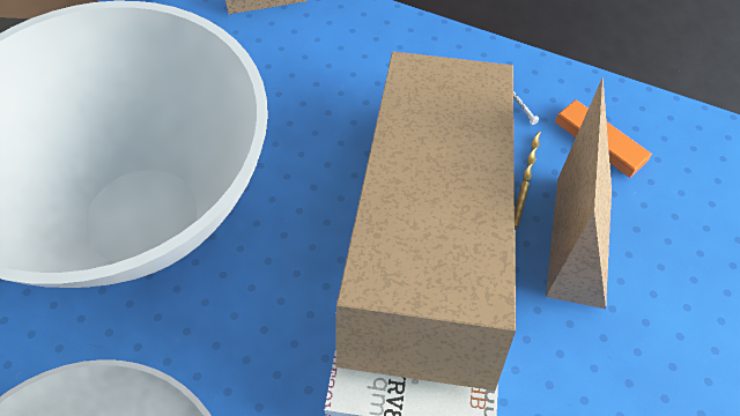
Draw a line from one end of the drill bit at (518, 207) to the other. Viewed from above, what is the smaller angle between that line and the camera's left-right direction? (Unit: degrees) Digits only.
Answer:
72
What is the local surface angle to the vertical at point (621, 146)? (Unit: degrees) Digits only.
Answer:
90
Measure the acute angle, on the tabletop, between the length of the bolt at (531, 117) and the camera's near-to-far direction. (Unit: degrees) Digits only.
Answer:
28
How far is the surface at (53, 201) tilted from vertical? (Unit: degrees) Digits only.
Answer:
33
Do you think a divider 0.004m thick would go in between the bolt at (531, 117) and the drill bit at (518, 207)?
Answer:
yes
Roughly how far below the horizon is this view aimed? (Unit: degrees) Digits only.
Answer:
59
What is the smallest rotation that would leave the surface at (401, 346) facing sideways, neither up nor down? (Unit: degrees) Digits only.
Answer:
13
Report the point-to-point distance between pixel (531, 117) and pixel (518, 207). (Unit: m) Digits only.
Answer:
0.066
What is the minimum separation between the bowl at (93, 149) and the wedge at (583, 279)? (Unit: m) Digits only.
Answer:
0.142
